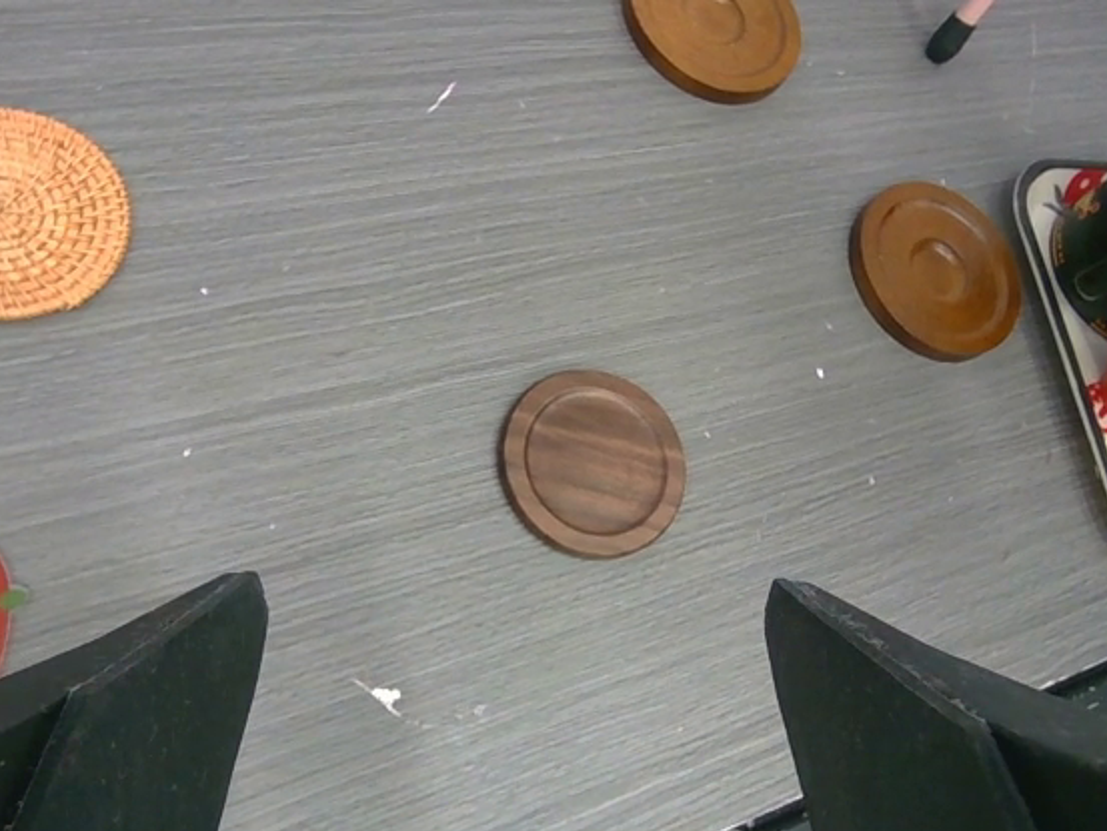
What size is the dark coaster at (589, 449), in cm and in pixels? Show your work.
Actual span ≈ 8.9 cm
Edges: (593, 371), (593, 557)
Span in the image = 557 - 371 = 186 px
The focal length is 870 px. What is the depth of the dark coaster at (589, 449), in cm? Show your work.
Distance = focal length * actual span / span in the image = 870 * 8.9 / 186 = 41.6 cm
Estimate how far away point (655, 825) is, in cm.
36.6
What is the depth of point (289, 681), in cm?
33.9
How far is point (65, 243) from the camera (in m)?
0.352
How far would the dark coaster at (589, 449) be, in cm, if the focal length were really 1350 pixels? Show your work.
Distance = focal length * actual span / span in the image = 1350 * 8.9 / 186 = 64.6 cm
